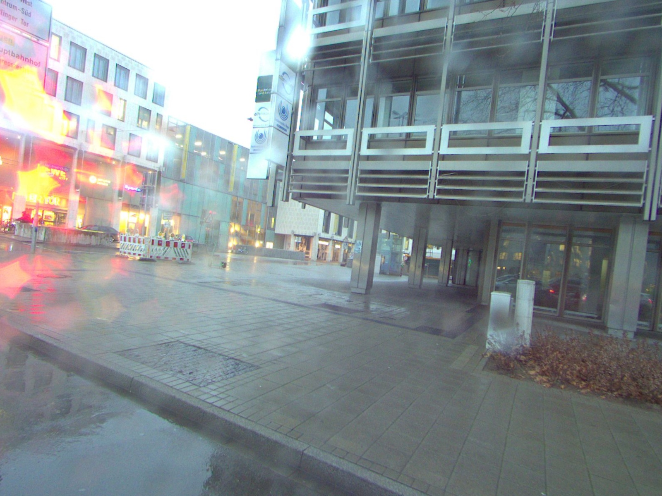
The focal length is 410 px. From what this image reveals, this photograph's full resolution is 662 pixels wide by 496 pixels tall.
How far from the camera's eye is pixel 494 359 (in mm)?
6842

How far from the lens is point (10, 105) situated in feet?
31.9

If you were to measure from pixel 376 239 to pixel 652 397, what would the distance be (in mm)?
9732

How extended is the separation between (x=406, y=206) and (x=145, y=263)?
1259cm

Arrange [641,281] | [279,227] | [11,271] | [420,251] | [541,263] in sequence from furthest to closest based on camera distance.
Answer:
[279,227], [420,251], [541,263], [641,281], [11,271]

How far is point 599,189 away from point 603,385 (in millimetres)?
6230

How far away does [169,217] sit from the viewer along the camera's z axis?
21358 mm

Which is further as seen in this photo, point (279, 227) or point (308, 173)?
point (279, 227)

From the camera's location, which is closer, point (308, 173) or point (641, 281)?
point (641, 281)

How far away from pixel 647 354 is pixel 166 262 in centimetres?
1855

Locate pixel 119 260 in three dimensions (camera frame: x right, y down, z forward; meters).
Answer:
(-10.28, 0.57, 19.45)

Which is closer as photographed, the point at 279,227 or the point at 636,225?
the point at 636,225

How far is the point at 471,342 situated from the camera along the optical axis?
802cm

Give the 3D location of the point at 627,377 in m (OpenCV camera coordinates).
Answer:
(3.81, 1.61, 5.38)

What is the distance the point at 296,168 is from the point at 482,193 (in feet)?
19.6

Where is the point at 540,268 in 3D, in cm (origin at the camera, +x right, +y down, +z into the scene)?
(724, 69, 1442)

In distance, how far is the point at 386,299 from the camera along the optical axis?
13676 mm

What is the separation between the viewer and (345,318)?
902 cm

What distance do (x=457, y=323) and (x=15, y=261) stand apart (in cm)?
1335

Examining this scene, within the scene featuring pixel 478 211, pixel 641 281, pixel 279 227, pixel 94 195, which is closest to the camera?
pixel 641 281

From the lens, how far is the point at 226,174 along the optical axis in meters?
67.5

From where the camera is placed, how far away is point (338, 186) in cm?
1313

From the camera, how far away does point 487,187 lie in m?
11.3
